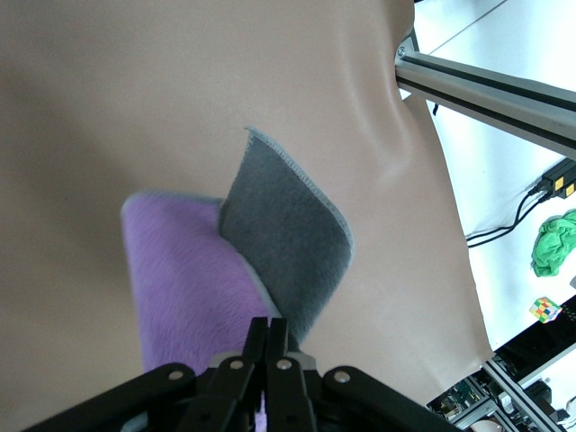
Q: Where in the image can you see any towel?
A: (180, 269)
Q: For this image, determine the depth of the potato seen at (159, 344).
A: not visible
